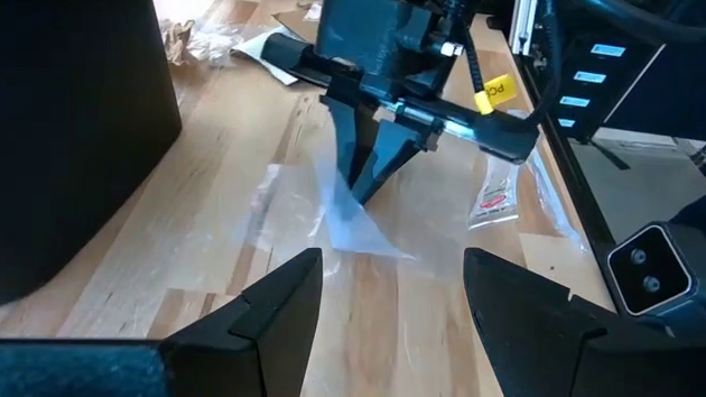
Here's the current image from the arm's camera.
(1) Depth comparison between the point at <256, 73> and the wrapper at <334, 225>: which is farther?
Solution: the point at <256, 73>
